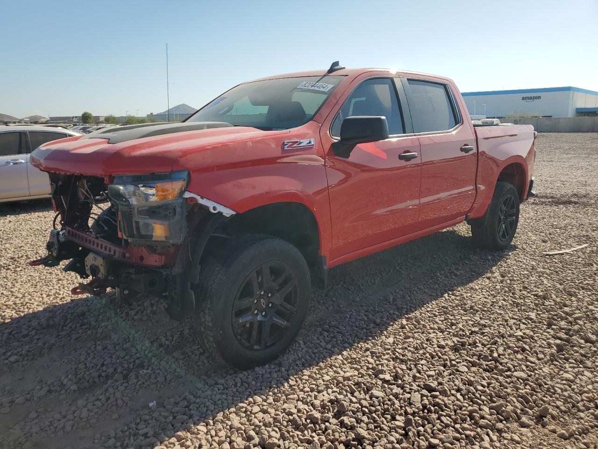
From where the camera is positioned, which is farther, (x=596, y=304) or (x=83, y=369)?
(x=596, y=304)

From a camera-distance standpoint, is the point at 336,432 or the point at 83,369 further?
the point at 83,369

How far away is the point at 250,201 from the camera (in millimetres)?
2918

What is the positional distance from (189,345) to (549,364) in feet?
8.43

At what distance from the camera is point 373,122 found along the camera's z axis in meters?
3.26

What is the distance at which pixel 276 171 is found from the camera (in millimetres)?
3082

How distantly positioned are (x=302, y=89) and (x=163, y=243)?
74.9 inches

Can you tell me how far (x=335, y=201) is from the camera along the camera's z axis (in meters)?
3.48

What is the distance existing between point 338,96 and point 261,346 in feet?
6.46

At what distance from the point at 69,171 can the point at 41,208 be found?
694 cm

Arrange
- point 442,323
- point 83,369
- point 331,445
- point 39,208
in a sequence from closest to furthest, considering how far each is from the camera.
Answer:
point 331,445 → point 83,369 → point 442,323 → point 39,208

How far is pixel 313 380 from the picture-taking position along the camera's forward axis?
3.07 metres

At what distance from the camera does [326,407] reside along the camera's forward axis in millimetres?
2768

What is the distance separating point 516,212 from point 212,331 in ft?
14.9

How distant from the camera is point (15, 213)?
845 centimetres

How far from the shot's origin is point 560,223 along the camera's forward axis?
23.9ft

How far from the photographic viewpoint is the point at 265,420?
2.66m

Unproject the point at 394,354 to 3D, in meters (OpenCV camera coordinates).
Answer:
(0.68, 0.93, 3.37)

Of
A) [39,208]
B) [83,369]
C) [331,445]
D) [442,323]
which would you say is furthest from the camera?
[39,208]

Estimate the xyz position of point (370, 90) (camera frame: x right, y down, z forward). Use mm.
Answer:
(614, -1149, 4031)

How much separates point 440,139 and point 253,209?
7.50 ft

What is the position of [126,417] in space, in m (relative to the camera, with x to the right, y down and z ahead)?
(-1.00, 1.12, 2.72)

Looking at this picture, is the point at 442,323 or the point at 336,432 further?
the point at 442,323
